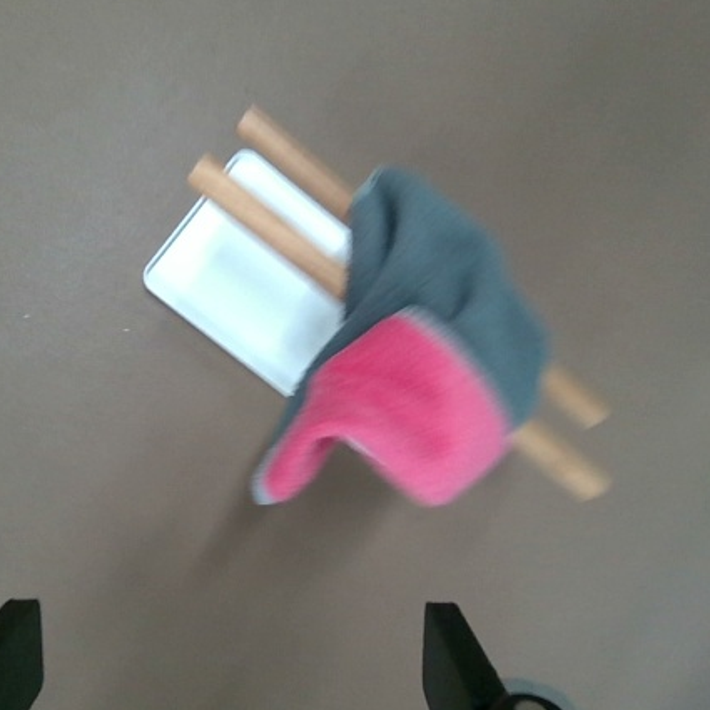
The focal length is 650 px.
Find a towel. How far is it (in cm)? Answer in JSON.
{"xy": [448, 281], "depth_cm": 27.4}
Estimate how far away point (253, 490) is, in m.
0.392
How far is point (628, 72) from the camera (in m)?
0.460
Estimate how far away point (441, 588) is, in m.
0.418
